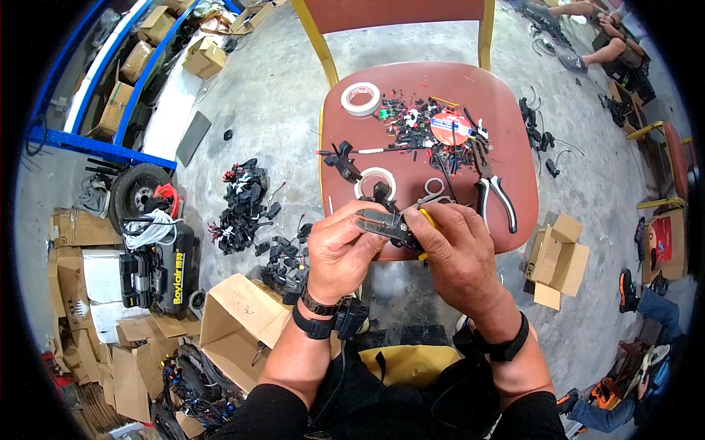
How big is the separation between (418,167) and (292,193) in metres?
0.666

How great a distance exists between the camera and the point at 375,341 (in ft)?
2.306

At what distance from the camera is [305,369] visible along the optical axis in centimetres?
27.3

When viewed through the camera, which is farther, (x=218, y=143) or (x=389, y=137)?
(x=218, y=143)

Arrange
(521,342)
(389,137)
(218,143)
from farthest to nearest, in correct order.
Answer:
(218,143) > (389,137) > (521,342)

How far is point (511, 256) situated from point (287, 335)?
0.786 meters

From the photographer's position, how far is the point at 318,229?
23.6 cm

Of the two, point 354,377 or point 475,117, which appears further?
point 354,377

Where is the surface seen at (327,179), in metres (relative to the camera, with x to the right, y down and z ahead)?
(-0.052, -0.075, 0.377)

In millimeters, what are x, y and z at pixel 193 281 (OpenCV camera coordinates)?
(-942, 327, 1006)

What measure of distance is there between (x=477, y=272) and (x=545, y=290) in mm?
682

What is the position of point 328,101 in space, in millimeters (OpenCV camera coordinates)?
(-58, -239, 394)

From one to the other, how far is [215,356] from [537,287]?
122.6cm

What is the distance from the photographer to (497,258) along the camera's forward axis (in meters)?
0.708

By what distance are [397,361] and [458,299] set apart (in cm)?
39.2

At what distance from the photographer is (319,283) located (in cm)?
24.3

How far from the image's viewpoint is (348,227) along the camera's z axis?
0.729ft

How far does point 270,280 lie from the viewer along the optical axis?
86.8 cm

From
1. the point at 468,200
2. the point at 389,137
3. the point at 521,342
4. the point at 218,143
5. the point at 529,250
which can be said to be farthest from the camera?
the point at 218,143

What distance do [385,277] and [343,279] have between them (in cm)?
58.8

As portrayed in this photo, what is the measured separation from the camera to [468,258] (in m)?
0.204

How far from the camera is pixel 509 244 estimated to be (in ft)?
1.000

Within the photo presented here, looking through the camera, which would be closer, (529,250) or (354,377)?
(354,377)
